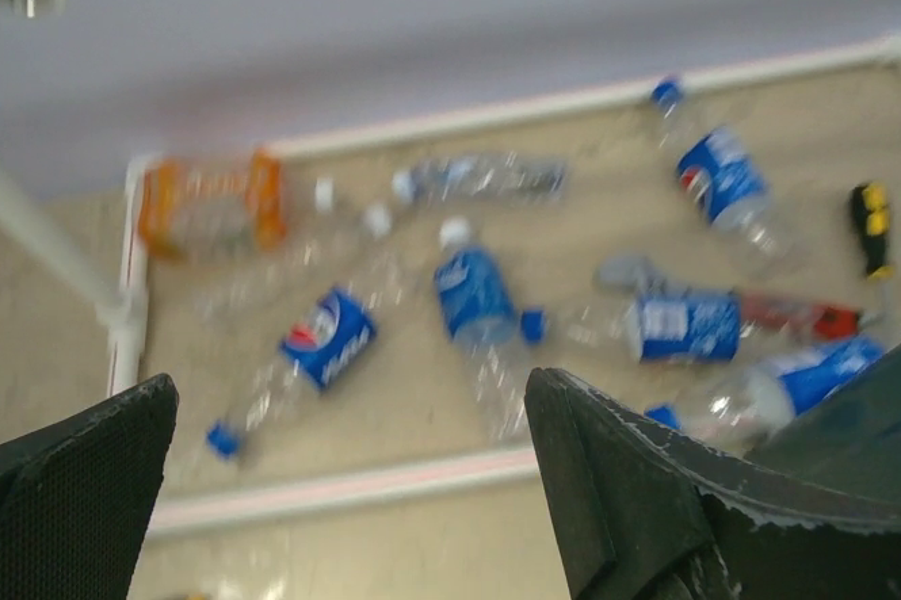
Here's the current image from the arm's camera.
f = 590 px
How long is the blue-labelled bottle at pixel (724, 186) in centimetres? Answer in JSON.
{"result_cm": 23.1}
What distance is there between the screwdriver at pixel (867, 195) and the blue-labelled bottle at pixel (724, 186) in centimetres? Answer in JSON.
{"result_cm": 14.6}
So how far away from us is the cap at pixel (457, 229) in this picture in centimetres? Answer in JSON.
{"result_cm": 56.4}
